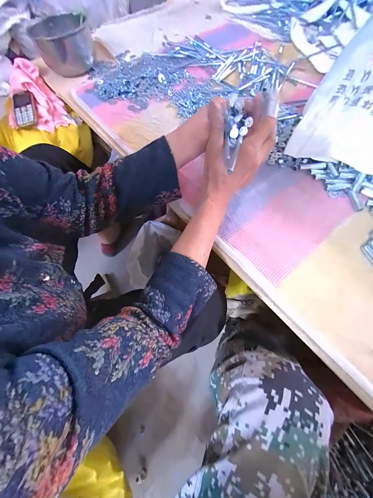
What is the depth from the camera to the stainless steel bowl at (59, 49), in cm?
54.6
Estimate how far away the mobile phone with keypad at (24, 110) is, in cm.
57.1
